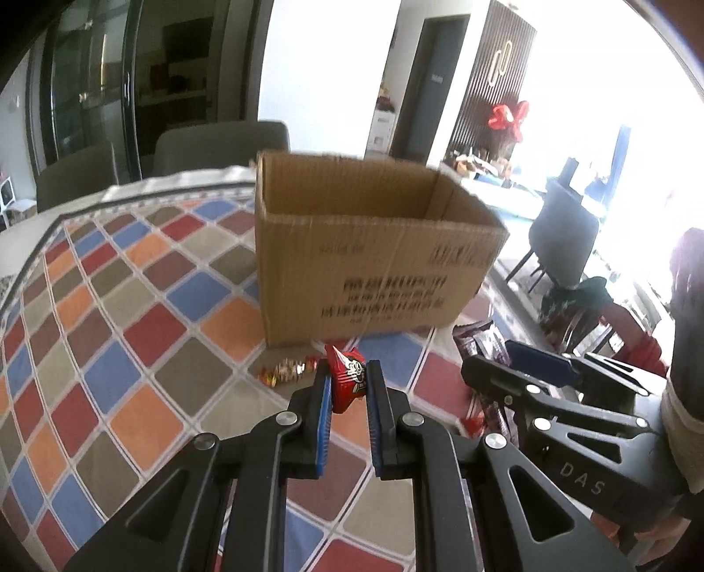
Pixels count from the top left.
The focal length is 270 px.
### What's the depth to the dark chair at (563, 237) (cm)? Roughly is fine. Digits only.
98

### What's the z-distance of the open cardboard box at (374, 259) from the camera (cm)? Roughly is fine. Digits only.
21

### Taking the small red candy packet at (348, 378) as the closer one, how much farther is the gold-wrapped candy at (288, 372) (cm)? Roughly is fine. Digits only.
13

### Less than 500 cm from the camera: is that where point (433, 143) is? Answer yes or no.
Yes.

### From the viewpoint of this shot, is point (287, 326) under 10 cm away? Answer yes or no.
No.

